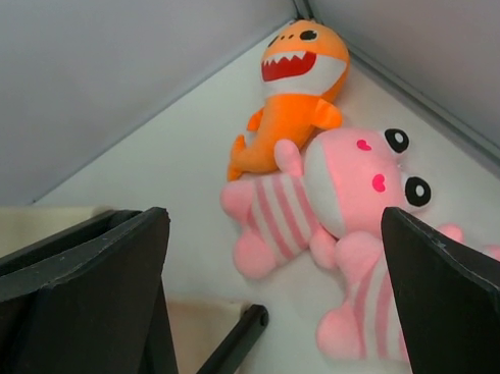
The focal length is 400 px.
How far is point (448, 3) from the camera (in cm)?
38.3
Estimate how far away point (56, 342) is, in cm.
7.4
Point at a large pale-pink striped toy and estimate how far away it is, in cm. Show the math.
Pixel: (333, 193)
Edges: (236, 220), (420, 178)
Apparent size = sqrt((420 - 236)^2 + (220 - 178)^2) = 189 px
Real size ≈ 18.4 cm
Depth = focal length * real size / apparent size = 400 * 18.4 / 189 = 38.9 cm
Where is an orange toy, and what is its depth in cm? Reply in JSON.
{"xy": [306, 60], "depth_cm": 45.8}
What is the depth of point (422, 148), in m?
0.442
